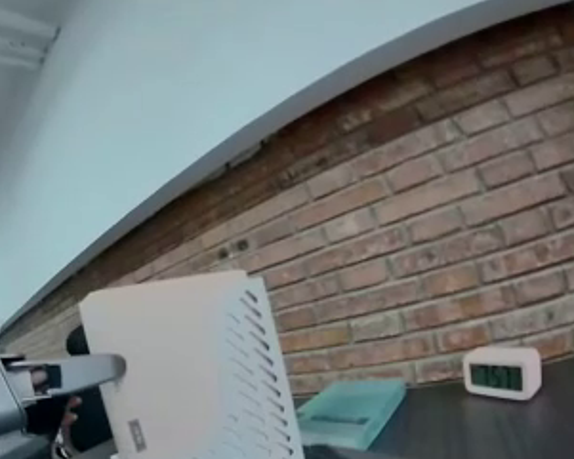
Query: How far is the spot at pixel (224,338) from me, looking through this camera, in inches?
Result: Close to 13.5 in.
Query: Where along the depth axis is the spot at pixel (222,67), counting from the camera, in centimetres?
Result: 73.0 cm.
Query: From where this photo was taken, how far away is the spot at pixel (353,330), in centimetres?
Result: I'd say 68.3 cm.
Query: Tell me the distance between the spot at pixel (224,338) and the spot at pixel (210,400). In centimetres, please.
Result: That's roughly 8.2 cm.
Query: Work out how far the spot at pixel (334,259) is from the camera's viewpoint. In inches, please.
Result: That's 28.4 in.
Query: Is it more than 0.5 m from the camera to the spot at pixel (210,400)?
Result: no
